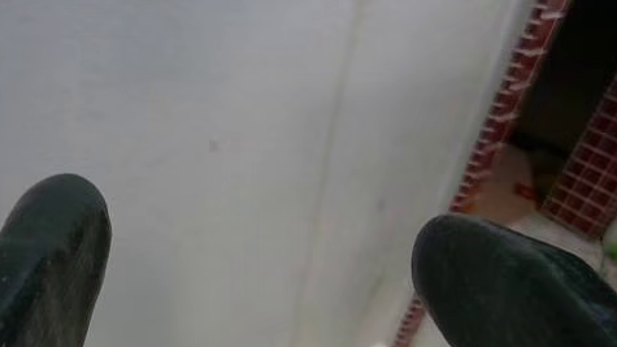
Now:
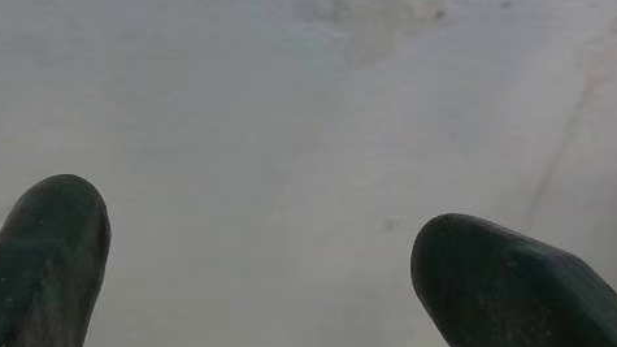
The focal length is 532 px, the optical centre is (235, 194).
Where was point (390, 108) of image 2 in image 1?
[188, 37]
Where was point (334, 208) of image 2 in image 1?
[158, 134]
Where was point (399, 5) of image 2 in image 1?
out of view
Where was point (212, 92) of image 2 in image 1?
[18, 33]
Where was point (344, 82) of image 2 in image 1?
[141, 16]
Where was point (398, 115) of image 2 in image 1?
[197, 43]
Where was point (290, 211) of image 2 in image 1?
[117, 140]
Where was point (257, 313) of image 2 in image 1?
[109, 243]
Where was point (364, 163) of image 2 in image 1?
[176, 89]
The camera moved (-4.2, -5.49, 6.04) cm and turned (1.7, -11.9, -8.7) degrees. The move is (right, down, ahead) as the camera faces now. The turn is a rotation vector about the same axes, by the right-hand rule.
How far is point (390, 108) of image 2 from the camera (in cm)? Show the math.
Match in image 1: (188, 37)
Lens distortion: small
Without the rotation = (188, 37) rotated by (-1.7, 11.9, 8.7) degrees = (322, 56)
Disparity in x = 322 - 390 = -68 px
Pixels from centre = 322 - 235 = 87 px
Depth = (focal length × move right - pixels from centre × move ahead) / disparity = (532 × (-4.2) - 87 × 6.04) / (-68) = (-2234.4 - 525.48) / (-68) = -2759.88 / (-68) = 40.6 cm
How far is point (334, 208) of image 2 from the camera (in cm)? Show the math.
Match in image 1: (158, 134)
Lens distortion: small
Without the rotation = (158, 134) rotated by (-1.7, 11.9, 8.7) degrees = (277, 148)
Disparity in y = 148 - 208 = -60 px
Pixels from centre = 148 - 194 = -46 px
Depth = (focal length × move down - pixels from centre × move ahead) / disparity = (532 × (-5.49) - (-46) × 6.04) / (-60) = (-2920.68 - (-277.84)) / (-60) = -2642.84 / (-60) = 44.0 cm
